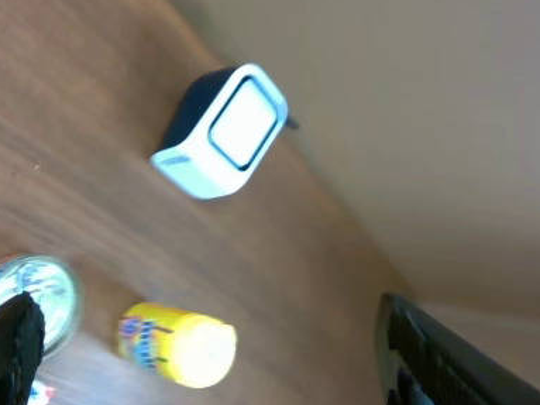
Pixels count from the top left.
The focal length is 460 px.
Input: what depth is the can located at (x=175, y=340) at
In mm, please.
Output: Roughly 361 mm
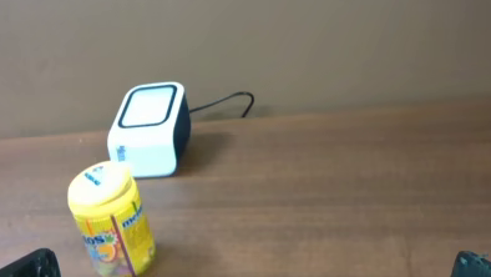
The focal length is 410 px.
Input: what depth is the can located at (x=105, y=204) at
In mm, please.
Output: Roughly 326 mm
